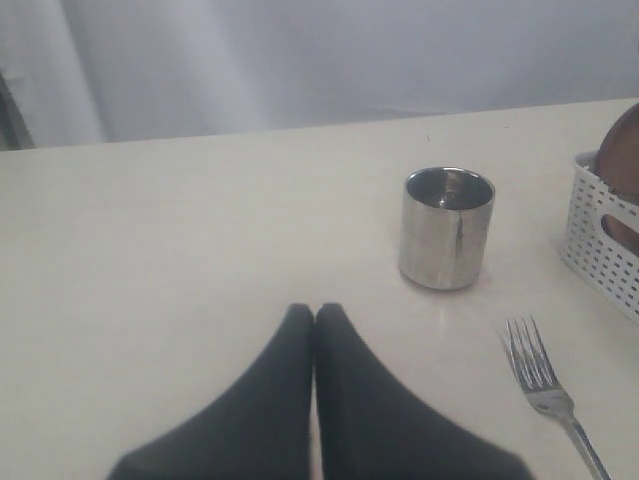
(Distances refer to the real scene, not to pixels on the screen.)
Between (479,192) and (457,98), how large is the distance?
17.67 inches

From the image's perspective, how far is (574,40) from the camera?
2.454 ft

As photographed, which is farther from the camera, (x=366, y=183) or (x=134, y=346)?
(x=366, y=183)

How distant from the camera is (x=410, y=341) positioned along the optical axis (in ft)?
1.167

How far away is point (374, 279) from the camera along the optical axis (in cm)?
41.3

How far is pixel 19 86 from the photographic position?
2.282ft

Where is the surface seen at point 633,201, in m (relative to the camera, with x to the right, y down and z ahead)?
(0.208, -0.011, 0.327)

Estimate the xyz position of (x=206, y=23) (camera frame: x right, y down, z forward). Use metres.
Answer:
(-0.157, -0.274, 0.699)

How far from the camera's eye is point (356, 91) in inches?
30.42

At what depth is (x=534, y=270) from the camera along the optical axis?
41.1 centimetres

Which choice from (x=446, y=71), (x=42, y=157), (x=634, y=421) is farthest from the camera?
(x=446, y=71)

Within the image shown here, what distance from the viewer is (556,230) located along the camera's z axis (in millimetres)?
459

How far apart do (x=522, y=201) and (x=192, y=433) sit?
1.640 ft

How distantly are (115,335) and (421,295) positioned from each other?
9.45 inches

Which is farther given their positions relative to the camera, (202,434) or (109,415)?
(109,415)

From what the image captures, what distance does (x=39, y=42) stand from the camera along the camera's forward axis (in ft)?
2.181

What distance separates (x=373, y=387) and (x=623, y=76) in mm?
886

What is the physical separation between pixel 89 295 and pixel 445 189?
313 mm

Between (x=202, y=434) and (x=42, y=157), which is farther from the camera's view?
(x=42, y=157)

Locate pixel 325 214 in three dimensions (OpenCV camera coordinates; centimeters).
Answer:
(0.9, -0.3, 50.1)

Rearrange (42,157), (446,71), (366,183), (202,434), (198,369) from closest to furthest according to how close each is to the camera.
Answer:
(202,434)
(198,369)
(366,183)
(42,157)
(446,71)

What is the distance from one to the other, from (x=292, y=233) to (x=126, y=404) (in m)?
0.210

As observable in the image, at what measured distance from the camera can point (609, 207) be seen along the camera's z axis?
345mm
